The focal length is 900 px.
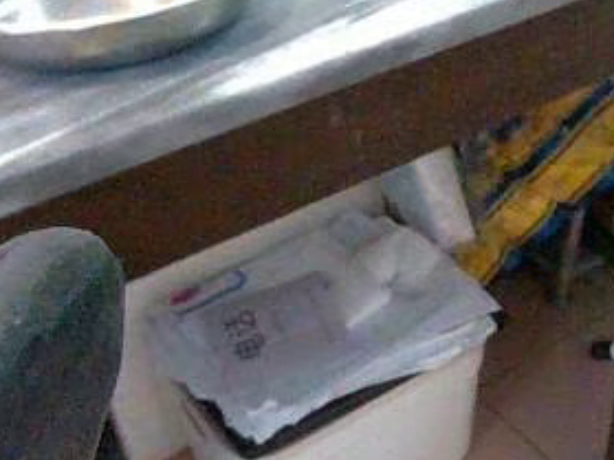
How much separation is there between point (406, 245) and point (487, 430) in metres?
0.291

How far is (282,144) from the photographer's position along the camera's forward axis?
405 millimetres

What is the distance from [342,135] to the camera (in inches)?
16.60

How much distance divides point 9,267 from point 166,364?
2.637 ft

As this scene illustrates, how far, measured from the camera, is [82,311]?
8.8 centimetres

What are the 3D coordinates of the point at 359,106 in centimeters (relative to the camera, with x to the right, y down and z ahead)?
(2.6, -5.8, 41.7)

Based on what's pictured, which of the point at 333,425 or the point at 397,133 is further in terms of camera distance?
the point at 333,425

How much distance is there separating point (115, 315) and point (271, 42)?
1.022 ft

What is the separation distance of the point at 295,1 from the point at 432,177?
1.812 feet

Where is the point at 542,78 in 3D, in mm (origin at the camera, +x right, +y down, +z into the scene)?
(129, -82, 477)

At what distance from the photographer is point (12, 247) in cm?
9.0

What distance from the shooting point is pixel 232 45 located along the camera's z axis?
1.310 ft

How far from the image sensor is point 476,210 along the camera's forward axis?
1019 millimetres

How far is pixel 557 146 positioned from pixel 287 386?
409 mm

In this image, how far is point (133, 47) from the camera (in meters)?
0.372

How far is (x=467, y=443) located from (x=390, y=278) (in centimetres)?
25.3

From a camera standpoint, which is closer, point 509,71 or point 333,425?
point 509,71

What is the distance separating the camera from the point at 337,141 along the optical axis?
423 mm

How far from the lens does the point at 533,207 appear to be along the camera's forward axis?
0.992 metres

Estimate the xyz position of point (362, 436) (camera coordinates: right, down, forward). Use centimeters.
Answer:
(5.9, 21.6, 92.2)
